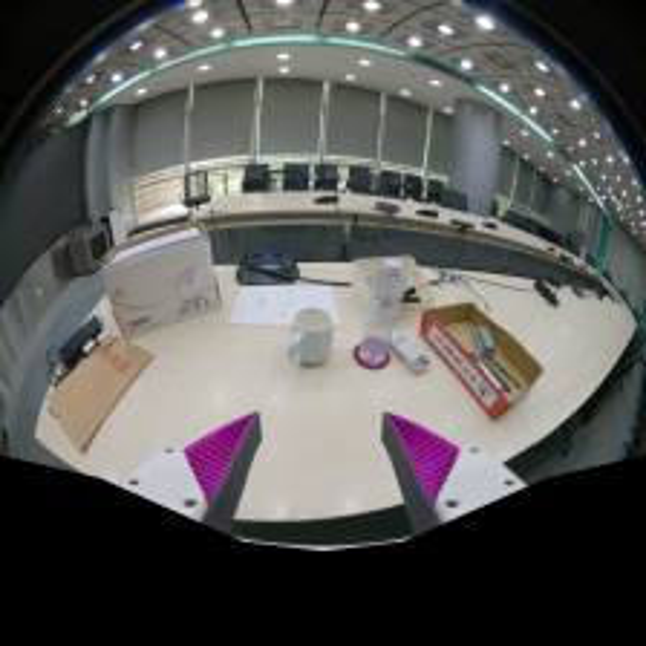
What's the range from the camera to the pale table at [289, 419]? Approximately 0.44 m.
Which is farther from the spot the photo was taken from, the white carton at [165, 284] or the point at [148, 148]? The point at [148, 148] lies farther out.
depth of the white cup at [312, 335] Roughly 0.49 m from the viewpoint.
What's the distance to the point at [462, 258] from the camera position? 2.29 m.
